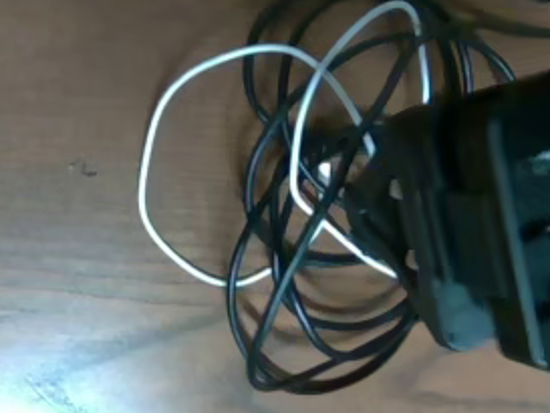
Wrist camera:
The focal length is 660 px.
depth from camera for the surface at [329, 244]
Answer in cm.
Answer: About 35.1 cm
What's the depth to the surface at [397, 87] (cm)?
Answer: About 36.1 cm
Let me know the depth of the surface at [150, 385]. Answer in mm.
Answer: About 322 mm
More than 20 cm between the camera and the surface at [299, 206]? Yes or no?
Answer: Yes
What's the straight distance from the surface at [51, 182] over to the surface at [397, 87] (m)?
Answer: About 0.187 m
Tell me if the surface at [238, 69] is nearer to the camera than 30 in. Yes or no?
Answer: Yes
